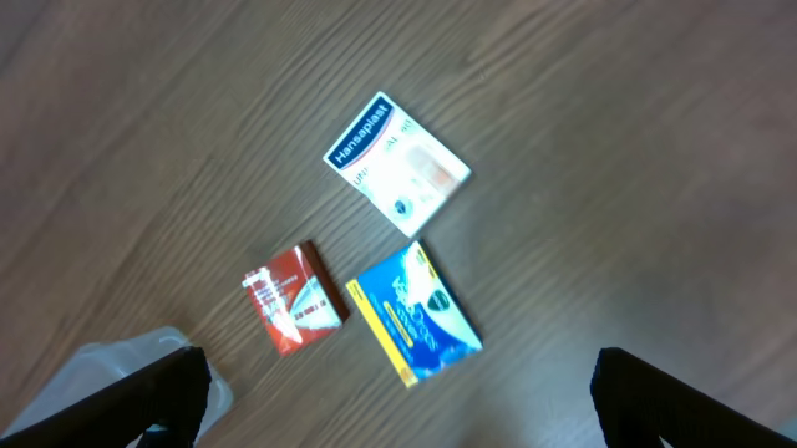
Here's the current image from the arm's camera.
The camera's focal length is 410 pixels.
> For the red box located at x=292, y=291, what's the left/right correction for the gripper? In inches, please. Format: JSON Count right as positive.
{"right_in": -3.9}
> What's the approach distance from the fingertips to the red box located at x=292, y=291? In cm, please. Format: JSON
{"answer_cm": 25.0}
